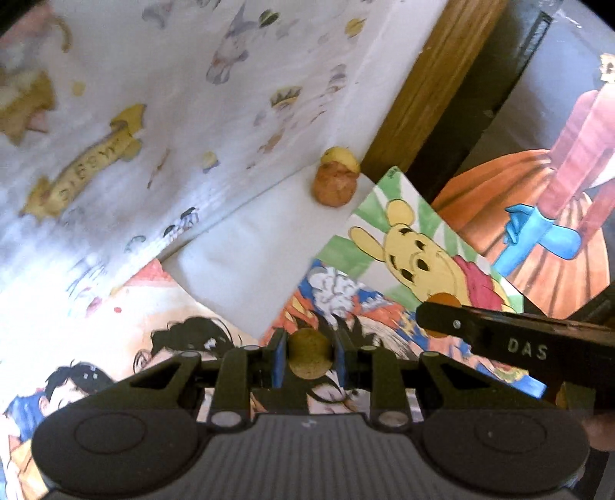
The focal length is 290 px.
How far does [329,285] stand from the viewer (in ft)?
1.04

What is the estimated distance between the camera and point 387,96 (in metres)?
0.38

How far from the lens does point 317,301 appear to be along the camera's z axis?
0.30m

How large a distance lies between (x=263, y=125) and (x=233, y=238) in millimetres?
141

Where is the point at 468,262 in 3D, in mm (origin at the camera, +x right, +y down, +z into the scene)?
(282, -9, 452)

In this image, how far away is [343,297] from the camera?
1.025ft

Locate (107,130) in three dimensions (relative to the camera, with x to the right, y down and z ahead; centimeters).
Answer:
(-8.7, -5.9, 8.9)

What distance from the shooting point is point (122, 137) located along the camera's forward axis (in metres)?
0.10

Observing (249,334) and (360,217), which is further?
(360,217)

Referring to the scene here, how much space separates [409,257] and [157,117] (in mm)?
374

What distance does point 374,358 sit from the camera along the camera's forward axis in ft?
0.31

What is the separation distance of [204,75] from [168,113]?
0.04 metres

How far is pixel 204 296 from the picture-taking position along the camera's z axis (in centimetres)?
25.8

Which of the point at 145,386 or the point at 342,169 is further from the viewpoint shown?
the point at 342,169

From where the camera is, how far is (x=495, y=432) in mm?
46

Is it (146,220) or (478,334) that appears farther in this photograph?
(146,220)

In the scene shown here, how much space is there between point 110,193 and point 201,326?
6.02 inches
